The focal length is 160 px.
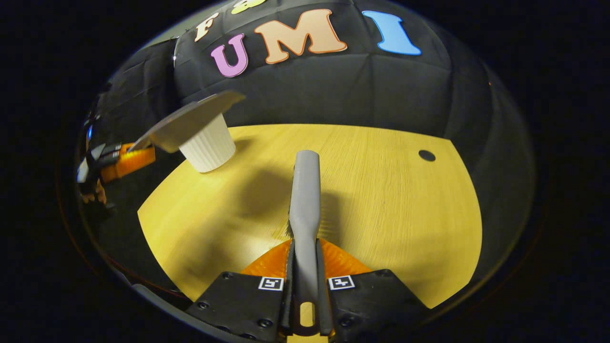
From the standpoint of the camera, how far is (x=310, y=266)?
0.093m

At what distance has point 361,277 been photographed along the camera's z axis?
0.211 feet

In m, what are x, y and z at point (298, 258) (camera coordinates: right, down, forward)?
(-0.006, 0.072, 0.100)

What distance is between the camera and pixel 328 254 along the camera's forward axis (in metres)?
0.104

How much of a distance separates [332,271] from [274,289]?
0.138ft

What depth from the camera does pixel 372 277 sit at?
0.061 metres

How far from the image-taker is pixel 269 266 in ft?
0.285

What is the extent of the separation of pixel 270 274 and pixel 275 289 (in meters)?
0.022

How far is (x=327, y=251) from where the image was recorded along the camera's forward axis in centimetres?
10.8

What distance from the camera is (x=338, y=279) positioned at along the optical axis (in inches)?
2.56

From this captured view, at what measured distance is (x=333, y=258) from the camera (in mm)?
98

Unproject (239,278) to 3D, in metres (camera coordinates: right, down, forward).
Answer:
(-0.038, 0.068, 0.063)
